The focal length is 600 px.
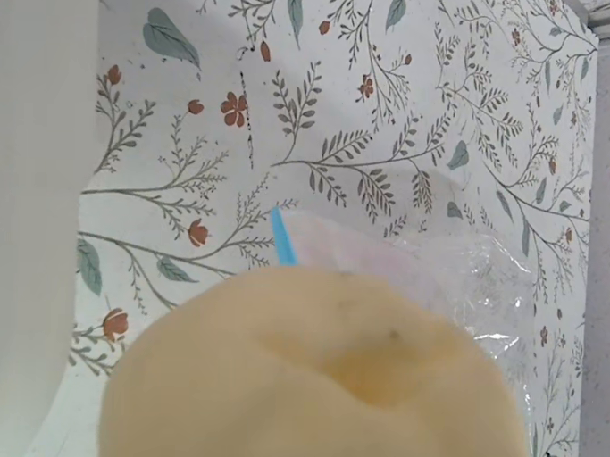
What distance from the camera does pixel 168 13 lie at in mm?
267

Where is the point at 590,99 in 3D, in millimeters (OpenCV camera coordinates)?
(314, -135, 647)

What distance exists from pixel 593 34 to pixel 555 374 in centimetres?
35.2

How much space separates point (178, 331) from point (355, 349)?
0.024 metres

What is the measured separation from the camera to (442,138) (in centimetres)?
43.2

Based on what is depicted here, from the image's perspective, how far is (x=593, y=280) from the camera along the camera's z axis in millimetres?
694

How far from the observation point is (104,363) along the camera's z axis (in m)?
0.254

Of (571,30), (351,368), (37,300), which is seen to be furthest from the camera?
(571,30)

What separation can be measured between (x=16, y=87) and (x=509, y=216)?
452mm

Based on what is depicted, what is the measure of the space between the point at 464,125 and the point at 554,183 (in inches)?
6.79

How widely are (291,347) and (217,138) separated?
21.8 cm

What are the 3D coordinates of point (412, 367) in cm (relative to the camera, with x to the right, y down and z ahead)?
(1.5, 1.8, 8.5)

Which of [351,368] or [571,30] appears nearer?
[351,368]

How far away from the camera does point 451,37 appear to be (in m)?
0.440

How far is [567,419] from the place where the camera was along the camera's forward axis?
60.6 cm

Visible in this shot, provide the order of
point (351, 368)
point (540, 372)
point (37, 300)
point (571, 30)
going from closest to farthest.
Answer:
1. point (351, 368)
2. point (37, 300)
3. point (540, 372)
4. point (571, 30)

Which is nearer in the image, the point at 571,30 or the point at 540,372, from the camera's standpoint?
the point at 540,372

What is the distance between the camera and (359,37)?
0.363 m

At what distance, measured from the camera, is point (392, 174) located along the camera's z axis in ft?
1.282

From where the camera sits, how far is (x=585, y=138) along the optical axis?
637 millimetres

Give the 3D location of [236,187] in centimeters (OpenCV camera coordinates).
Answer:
(-3.5, -2.0, 29.7)

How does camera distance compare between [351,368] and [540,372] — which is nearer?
[351,368]

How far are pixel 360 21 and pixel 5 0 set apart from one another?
266mm
